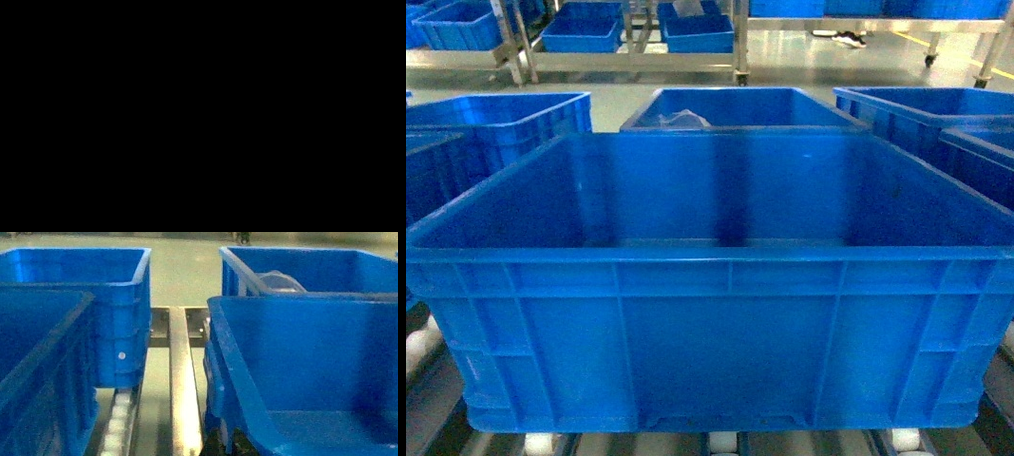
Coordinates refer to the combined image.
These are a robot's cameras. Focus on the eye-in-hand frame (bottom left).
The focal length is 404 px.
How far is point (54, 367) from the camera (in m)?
0.350
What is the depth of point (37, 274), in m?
0.942
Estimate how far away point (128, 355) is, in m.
0.587
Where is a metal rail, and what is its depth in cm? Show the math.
Pixel: (182, 395)
Endpoints: (171, 408), (197, 407)
Size in the image = sqrt((197 - 171)^2 + (408 - 407)^2) = 26 px
Actual size: about 3.7 cm
Depth = focal length * actual size / size in the image = 404 * 3.7 / 26 = 57.5 cm
